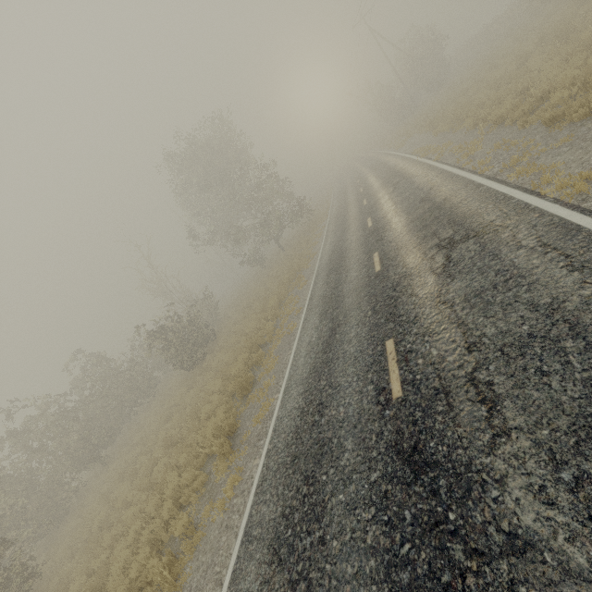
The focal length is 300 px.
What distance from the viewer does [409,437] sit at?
160 inches

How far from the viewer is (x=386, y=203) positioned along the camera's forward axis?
1429cm

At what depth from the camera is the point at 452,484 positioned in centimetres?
326

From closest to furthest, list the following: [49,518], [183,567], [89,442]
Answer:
[183,567], [49,518], [89,442]

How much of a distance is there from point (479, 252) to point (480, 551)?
503cm

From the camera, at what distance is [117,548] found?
28.3ft

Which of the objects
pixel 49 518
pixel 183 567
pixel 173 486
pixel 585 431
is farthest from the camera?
pixel 49 518

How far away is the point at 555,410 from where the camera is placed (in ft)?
10.1

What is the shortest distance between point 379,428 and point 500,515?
1.91 metres

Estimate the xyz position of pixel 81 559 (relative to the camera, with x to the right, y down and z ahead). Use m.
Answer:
(-7.69, 9.45, 10.63)

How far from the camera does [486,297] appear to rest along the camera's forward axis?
16.2 feet

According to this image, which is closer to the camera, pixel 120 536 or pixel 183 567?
pixel 183 567

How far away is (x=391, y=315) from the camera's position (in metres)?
6.64

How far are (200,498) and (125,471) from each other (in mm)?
9526

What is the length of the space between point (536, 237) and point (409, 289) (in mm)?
2481

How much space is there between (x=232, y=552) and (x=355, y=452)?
3.16 meters

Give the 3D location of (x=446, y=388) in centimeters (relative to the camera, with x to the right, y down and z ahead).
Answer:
(214, 131, 421)

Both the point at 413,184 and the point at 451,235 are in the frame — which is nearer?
the point at 451,235

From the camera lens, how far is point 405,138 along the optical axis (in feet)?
87.3

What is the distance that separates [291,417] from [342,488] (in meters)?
2.66

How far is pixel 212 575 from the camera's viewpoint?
5.40m

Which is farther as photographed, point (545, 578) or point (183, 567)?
point (183, 567)

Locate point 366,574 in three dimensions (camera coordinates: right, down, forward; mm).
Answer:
(776, 3058, 3246)
